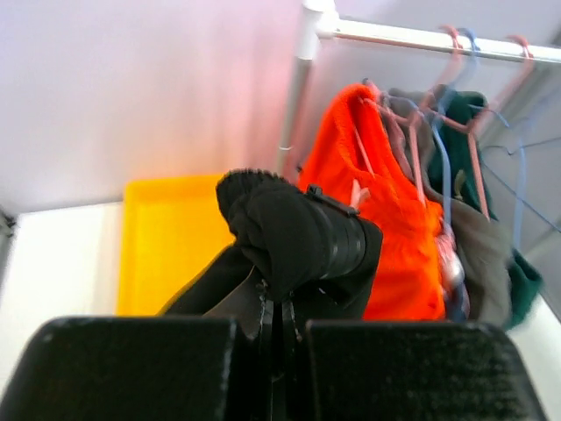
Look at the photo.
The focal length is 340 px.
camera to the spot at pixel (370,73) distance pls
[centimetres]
64.8 cm
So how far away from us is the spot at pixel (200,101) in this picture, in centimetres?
60.9 cm
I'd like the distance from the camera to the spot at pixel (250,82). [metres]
0.603 m
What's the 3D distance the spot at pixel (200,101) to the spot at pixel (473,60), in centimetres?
43.8 cm
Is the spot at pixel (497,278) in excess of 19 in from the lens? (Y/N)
N
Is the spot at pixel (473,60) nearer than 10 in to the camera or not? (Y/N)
N
